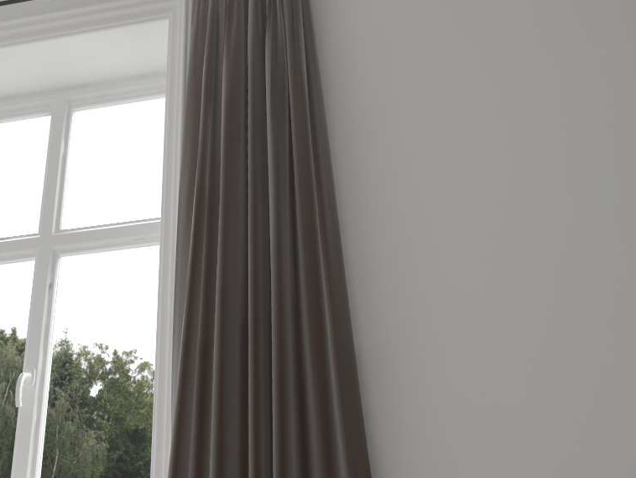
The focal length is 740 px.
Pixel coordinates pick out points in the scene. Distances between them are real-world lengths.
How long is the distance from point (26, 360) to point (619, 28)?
7.05ft

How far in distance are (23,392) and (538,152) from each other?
179 cm

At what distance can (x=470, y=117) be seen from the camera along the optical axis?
2.15 metres

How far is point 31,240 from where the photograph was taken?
2672 mm

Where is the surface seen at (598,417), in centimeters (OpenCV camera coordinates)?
(67, 43, 179)

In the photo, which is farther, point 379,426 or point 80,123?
point 80,123

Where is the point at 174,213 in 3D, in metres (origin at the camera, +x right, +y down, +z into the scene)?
(-0.43, -0.08, 2.23)

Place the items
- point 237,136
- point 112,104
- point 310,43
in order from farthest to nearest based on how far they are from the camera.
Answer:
point 112,104 > point 310,43 > point 237,136

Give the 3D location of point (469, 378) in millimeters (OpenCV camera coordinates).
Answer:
(381, 350, 1882)

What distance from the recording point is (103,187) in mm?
2737

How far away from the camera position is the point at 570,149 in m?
2.05

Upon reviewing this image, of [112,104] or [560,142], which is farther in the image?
[112,104]

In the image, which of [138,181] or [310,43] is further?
[138,181]

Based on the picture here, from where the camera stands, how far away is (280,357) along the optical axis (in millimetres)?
1822

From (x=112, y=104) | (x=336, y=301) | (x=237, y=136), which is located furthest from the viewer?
(x=112, y=104)

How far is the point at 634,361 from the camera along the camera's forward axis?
1821mm

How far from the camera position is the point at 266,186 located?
210 cm

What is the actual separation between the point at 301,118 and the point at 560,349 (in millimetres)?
934

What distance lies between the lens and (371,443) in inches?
73.7

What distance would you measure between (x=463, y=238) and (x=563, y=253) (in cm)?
26

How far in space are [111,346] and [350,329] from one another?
37.8 inches

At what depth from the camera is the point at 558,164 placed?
6.70ft

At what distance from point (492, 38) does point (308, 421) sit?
1255 mm
